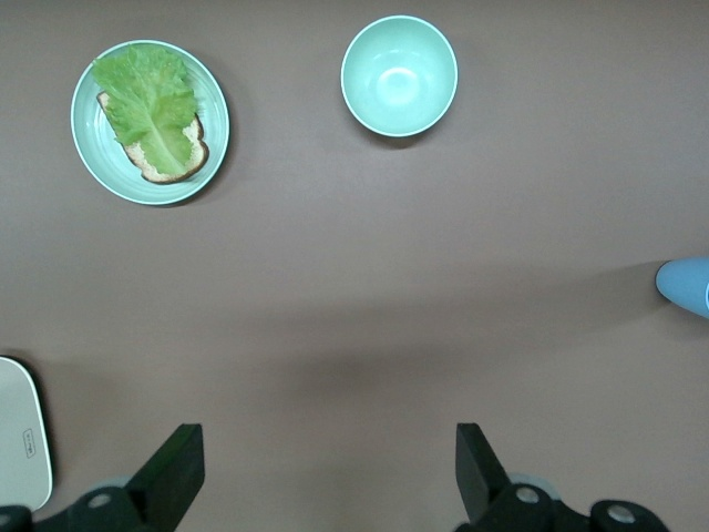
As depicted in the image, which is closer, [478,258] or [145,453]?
[478,258]

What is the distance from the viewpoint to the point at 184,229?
1.875ft

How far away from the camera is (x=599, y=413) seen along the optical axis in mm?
602

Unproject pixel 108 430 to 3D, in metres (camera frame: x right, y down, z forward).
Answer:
(-0.361, 0.231, 0.614)

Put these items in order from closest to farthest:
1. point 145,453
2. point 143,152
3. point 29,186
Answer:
point 143,152 < point 29,186 < point 145,453

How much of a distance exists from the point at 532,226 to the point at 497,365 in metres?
0.194

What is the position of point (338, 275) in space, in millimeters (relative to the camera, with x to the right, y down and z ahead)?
(-26, 6, 578)

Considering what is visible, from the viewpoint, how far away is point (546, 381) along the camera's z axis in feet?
1.955

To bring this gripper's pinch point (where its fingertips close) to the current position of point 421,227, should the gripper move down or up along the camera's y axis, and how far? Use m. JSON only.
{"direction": "up", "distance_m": 0.119}

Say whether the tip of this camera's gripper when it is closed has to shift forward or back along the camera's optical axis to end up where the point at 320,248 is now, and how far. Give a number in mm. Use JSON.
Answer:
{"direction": "forward", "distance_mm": 409}

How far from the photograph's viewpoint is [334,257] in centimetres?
57.4

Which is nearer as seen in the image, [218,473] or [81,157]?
[81,157]

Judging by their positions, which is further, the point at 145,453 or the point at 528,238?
the point at 145,453

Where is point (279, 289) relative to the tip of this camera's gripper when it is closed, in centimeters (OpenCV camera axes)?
(-9.6, -3.6, 41.7)

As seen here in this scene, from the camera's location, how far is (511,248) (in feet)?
1.871

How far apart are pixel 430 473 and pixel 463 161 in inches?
17.35

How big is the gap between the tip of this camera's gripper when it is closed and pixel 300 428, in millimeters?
479

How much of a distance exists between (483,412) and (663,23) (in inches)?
21.63

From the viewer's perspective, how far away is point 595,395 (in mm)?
598

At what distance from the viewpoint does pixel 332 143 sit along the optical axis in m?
0.554

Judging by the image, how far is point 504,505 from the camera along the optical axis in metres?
0.100

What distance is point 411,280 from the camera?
0.578 metres

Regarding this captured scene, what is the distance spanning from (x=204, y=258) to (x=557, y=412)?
0.535 meters

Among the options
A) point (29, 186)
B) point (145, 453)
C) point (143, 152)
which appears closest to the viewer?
point (143, 152)

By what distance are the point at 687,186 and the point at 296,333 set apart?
0.552 meters

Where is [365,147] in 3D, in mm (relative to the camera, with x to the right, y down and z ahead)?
(9, -158, 554)

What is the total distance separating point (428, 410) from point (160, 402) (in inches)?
14.98
